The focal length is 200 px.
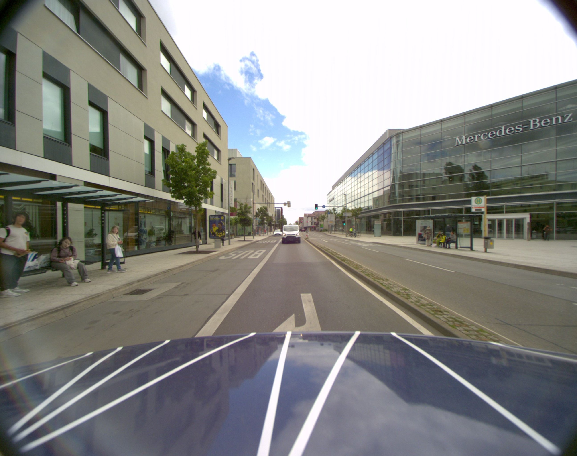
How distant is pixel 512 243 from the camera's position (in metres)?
17.2

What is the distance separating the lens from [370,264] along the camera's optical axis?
8.26 meters

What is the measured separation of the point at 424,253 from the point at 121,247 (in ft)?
46.9

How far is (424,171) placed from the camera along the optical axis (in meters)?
62.2

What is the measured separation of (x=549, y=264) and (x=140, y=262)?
16.9m

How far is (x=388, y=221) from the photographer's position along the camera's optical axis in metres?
74.9

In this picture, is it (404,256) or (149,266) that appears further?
(404,256)

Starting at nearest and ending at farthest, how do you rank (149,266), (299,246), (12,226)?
(12,226), (149,266), (299,246)

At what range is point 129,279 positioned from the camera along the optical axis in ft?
21.2

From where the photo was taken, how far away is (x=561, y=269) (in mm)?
6843

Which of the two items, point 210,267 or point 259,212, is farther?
point 259,212

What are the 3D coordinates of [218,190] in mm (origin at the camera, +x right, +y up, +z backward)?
(-8154, 4545, -23317)

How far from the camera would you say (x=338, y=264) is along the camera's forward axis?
838 cm

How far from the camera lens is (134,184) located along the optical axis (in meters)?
10.9

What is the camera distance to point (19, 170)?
6314 millimetres

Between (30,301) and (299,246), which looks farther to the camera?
(299,246)

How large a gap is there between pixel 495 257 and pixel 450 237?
5790 millimetres

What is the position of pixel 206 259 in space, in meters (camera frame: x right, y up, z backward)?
(-4.35, -1.51, -10.65)

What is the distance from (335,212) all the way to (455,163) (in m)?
41.1

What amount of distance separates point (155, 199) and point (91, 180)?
419cm

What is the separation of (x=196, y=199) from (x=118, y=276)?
654 cm

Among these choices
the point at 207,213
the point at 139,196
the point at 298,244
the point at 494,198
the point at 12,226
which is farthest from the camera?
the point at 494,198

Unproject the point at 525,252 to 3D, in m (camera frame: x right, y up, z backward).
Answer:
(13.14, -1.22, -11.29)
